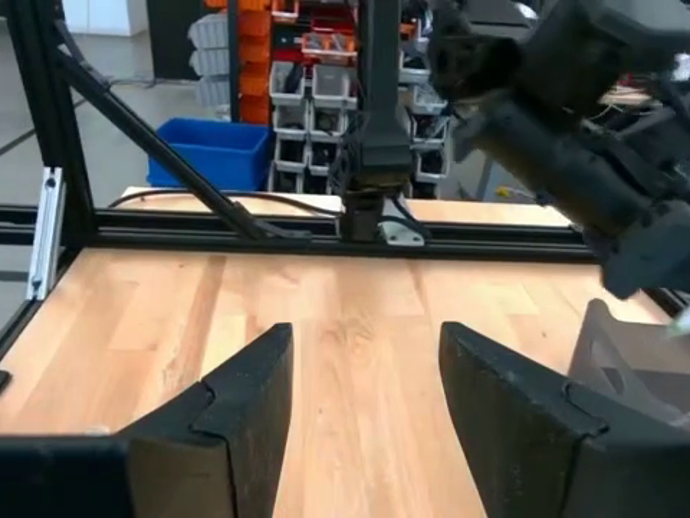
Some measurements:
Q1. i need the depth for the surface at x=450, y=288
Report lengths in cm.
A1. 57.9 centimeters

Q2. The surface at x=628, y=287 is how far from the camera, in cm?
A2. 26.7 centimeters

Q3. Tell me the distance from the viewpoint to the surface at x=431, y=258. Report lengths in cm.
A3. 63.2 centimeters

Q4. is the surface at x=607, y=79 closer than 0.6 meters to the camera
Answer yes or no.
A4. Yes

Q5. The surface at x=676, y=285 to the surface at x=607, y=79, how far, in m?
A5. 0.142 meters

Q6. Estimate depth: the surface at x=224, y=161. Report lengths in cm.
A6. 206.6 centimeters

